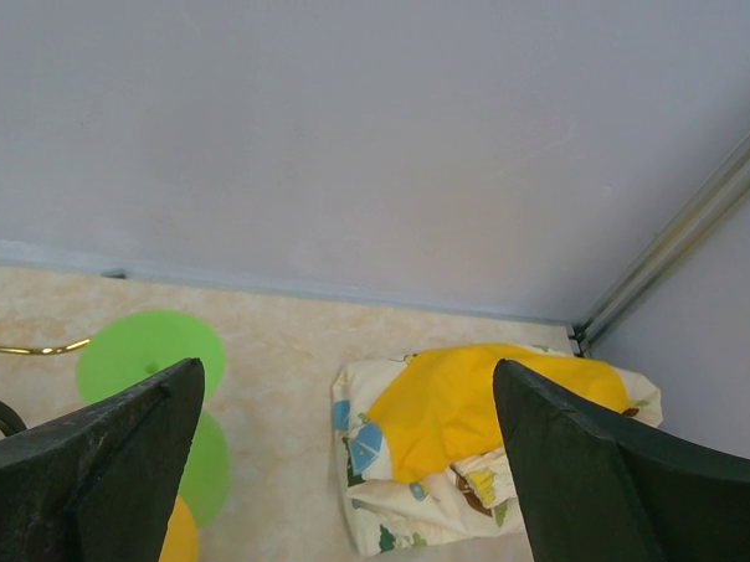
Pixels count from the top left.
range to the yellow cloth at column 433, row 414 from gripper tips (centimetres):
34.6
